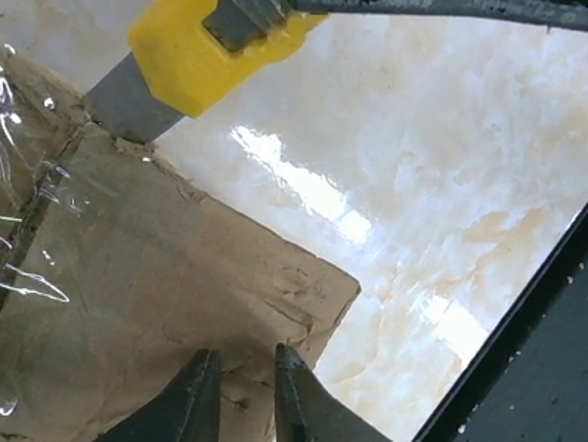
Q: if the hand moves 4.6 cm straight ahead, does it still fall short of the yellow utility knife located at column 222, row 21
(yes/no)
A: No
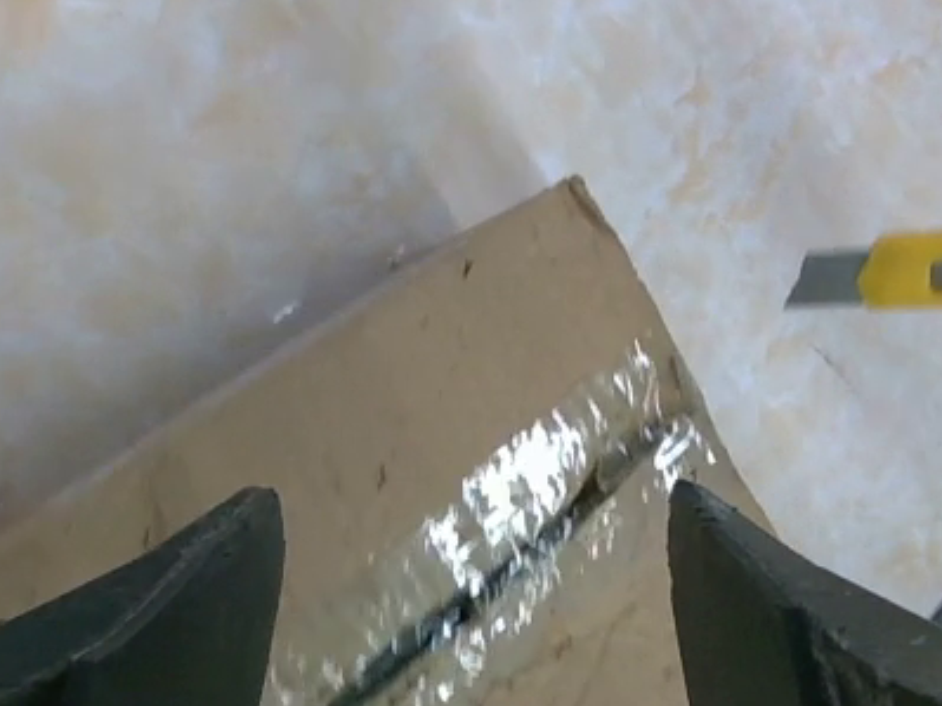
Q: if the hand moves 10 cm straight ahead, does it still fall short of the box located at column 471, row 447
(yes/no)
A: No
